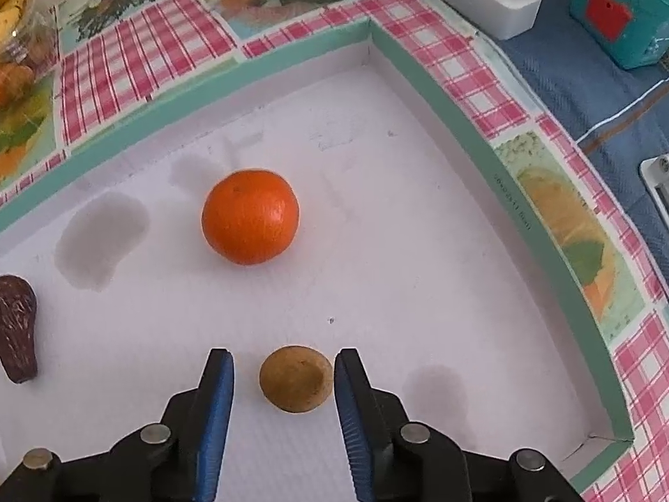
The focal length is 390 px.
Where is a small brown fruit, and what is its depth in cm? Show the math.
Location: (297, 379)
Endpoints: (295, 345), (295, 413)
Size in the image = 413 - 345 = 68 px
Real size ≈ 2.5 cm
Distance = focal length * real size / size in the image = 390 * 2.5 / 68 = 14.3 cm
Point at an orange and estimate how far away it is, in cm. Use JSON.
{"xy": [251, 216], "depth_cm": 14.5}
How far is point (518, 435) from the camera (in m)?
0.130
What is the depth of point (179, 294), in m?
0.172
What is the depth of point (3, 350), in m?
0.157
